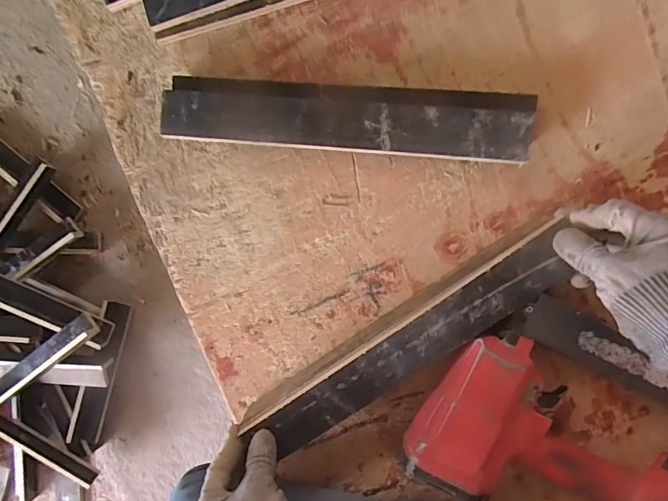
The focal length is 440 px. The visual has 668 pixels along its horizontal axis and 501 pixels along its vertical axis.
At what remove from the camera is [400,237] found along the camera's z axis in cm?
47.1

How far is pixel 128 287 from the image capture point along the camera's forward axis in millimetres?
1222

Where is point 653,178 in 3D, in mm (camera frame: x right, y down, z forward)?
(317, -71, 444)

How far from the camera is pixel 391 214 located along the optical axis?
47.2 centimetres

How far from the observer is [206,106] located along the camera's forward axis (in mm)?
469

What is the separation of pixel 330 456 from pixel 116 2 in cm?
57.1

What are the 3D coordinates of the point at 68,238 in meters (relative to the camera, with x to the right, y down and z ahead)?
(-0.713, -0.031, 1.180)

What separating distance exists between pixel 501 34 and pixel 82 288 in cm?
119.9

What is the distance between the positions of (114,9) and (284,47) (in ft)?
0.68

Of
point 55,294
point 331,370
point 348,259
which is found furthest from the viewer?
point 55,294

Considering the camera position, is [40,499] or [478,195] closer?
[478,195]

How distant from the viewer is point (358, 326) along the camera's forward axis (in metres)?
0.48

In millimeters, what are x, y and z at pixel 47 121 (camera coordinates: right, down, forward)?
(-813, -362, 1268)

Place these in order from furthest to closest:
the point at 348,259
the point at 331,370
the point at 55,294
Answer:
the point at 55,294 > the point at 348,259 > the point at 331,370

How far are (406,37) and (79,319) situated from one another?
1.02 m

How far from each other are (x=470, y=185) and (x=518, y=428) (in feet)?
0.80

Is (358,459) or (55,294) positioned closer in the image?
(358,459)

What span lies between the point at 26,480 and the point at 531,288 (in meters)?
1.51

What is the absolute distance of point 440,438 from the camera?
39.4 centimetres

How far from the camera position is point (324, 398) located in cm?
42.2

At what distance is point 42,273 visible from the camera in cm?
118.8

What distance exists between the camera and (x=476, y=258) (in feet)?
1.47
